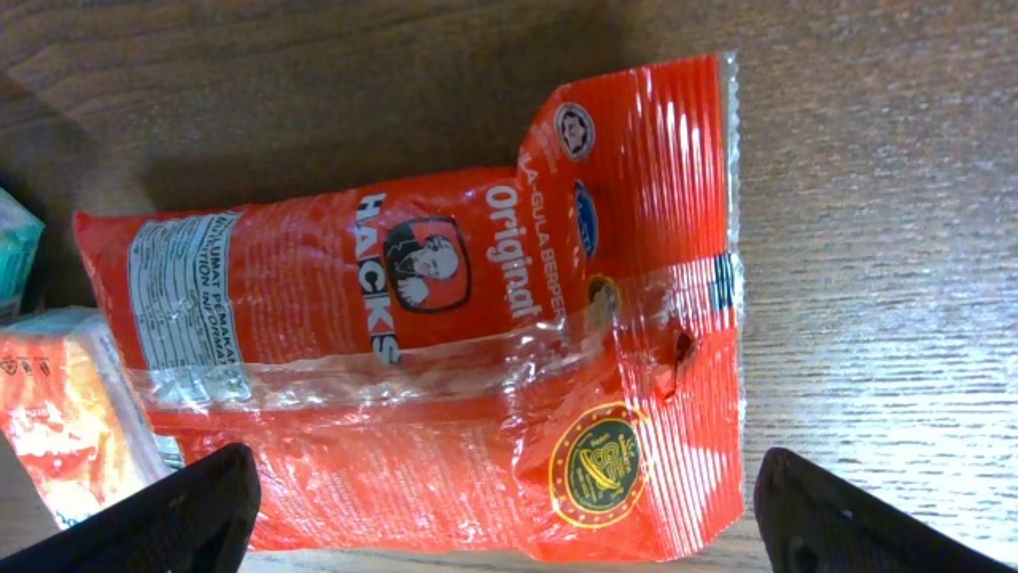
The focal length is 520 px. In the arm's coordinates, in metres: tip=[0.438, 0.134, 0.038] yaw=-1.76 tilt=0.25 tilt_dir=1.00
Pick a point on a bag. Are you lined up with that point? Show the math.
Bag: pixel (450, 335)
Going straight down, the gripper lands at: (513, 447)
Error right in the image ≈ -0.013 m
Error up in the image ≈ 0.023 m
Image right, in the arm's axes = (cos(yaw), sin(yaw)) = (cos(-1.76), sin(-1.76)) = (-0.188, -0.982)
Image up, in the arm's axes = (-sin(yaw), cos(yaw)) = (0.982, -0.188)
Move = error right · image right + error up · image up = -0.013 · (-0.188, -0.982) + 0.023 · (0.982, -0.188) = (0.025, 0.008) m
Goal = tip + move = (0.438, 0.134) + (0.025, 0.008) = (0.463, 0.142) m
Distance to move = √(0.025² + 0.008²) = 0.026 m
Lined up (within 0.02 m)? 0.026 ≥ 0.02, so no
